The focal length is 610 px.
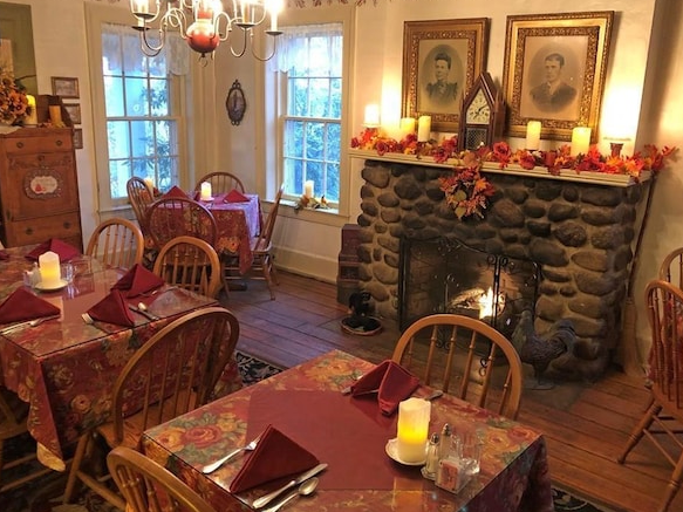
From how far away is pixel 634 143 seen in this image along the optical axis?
3165 millimetres

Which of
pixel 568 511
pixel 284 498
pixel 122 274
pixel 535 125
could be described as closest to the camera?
pixel 284 498

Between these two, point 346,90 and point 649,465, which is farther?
point 346,90

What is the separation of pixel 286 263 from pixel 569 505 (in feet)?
11.3

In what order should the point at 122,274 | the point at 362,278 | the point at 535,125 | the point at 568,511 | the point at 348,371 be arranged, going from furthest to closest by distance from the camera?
1. the point at 362,278
2. the point at 535,125
3. the point at 122,274
4. the point at 568,511
5. the point at 348,371

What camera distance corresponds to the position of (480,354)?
3701 millimetres

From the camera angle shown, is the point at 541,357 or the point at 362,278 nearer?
the point at 541,357

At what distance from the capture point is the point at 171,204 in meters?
4.27

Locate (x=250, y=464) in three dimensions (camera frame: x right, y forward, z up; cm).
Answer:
(-20, 132, -45)

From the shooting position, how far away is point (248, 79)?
5.25 meters

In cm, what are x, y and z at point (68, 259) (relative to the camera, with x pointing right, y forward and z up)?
(-129, 288, -2)

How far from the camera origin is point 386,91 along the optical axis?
413cm

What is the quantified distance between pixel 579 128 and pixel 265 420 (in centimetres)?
249

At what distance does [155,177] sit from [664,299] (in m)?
4.36

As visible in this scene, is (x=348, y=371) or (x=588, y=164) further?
(x=588, y=164)

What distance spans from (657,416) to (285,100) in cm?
379

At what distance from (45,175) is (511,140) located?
9.98ft

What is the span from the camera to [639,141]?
10.6ft

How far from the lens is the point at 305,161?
5.21 m

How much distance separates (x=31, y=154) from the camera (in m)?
3.99

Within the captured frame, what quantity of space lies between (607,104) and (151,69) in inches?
146

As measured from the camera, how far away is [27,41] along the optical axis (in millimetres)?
4260

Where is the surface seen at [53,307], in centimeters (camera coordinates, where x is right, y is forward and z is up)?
(-106, 224, -19)
